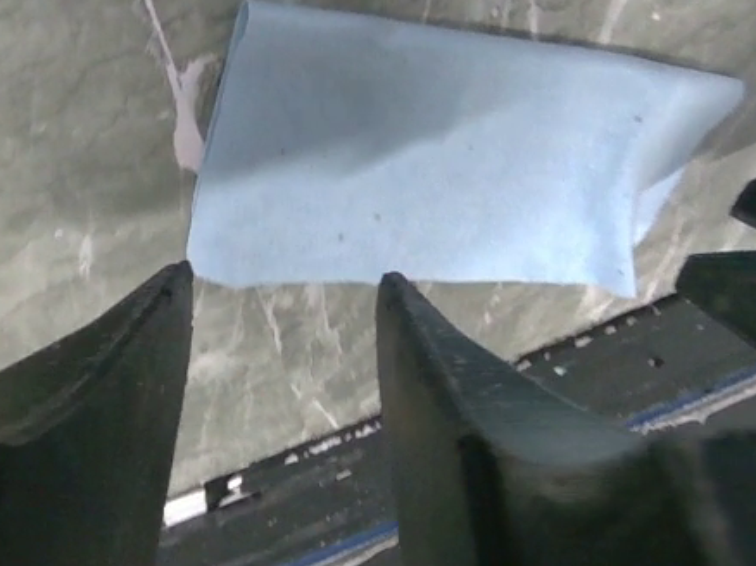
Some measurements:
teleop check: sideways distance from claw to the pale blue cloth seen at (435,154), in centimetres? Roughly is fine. right by 4 cm
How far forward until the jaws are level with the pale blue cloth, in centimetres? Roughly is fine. 4 cm
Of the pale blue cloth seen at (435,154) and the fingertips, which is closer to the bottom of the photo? the fingertips
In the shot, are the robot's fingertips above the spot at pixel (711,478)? yes
